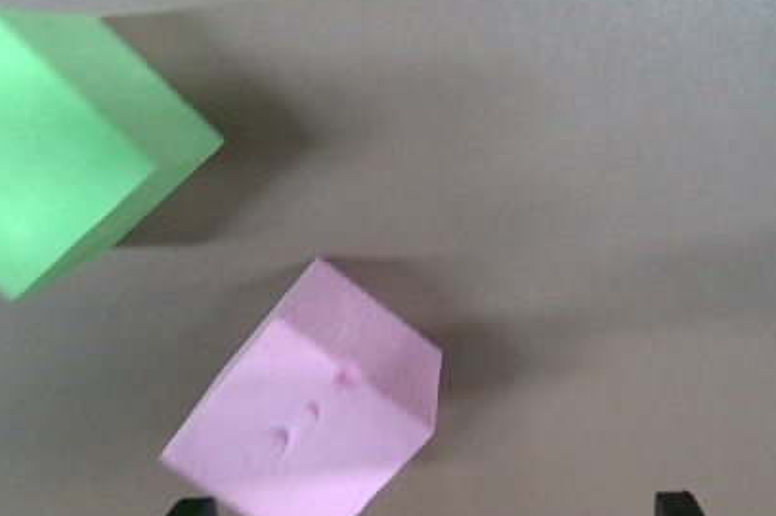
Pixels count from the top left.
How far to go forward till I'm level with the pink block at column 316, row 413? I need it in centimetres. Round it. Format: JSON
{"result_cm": 6}
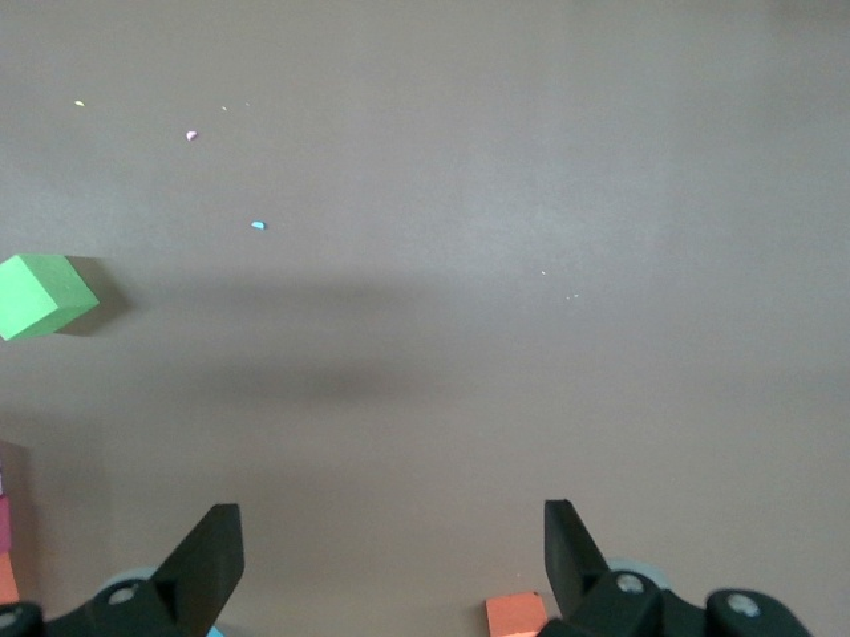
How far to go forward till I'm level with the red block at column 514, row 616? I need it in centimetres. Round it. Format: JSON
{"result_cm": 33}
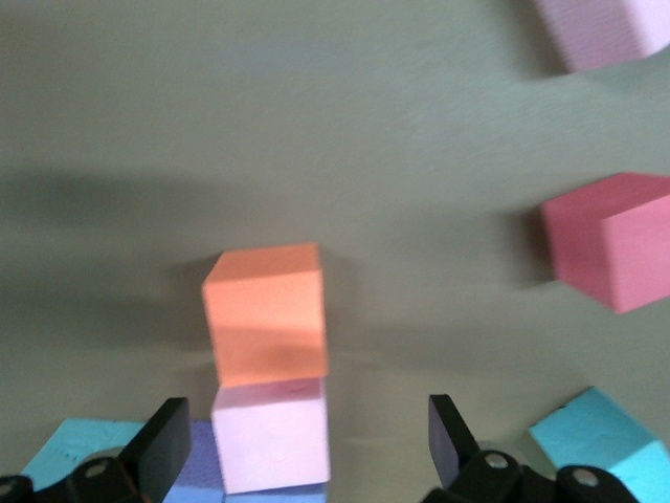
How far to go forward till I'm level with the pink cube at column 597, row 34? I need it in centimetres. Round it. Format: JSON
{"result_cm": 7}
